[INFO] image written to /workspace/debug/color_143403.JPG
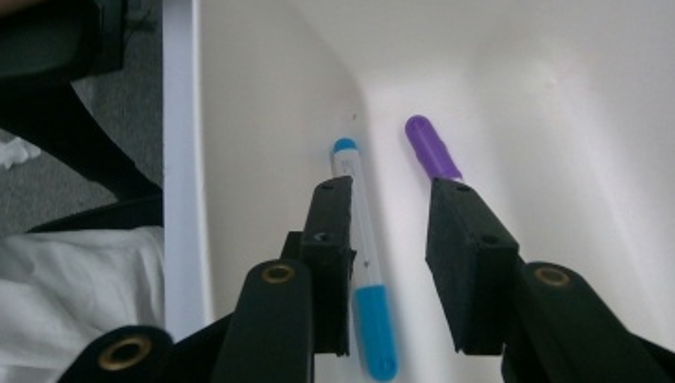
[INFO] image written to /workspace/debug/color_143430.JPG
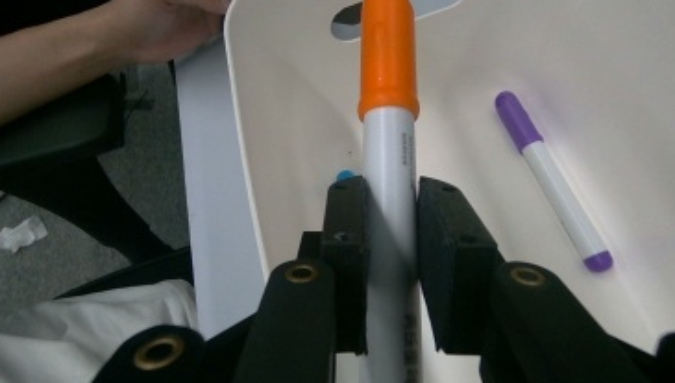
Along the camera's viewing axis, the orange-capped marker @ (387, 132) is 4.1 in out.
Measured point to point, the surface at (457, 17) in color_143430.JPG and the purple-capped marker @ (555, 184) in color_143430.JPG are 4.8 in apart.
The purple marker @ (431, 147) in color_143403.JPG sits 9.0 in from the camera.
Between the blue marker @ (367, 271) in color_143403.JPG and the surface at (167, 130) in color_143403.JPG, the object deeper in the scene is the surface at (167, 130) in color_143403.JPG.
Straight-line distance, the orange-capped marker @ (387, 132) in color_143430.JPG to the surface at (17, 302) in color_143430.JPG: 52.8 in.
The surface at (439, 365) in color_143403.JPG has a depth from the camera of 8.2 in.
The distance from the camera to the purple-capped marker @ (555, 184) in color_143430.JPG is 9.8 in.
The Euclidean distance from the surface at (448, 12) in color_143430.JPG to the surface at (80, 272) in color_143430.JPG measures 46.8 in.
